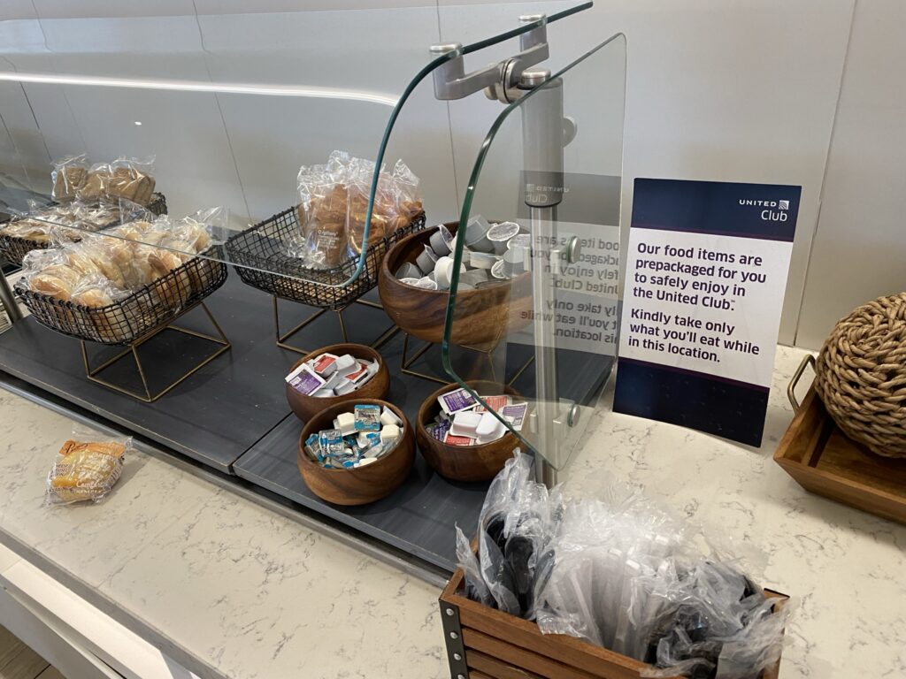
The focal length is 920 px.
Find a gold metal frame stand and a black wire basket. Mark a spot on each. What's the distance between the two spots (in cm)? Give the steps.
Gold metal frame stand: pixel (138, 360), depth ≈ 122.2 cm
Black wire basket: pixel (134, 305), depth ≈ 117.5 cm
Offset in the image plane ≈ 7.2 cm
Depth offset = 122.2 − 117.5 = 4.7 cm
Straight-line distance = √(offset in the image plane² + depth offset²) = √(7.2² + 4.7²) = 8.6 cm
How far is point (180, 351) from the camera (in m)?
1.333
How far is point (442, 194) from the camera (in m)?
1.397
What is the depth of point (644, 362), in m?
1.098
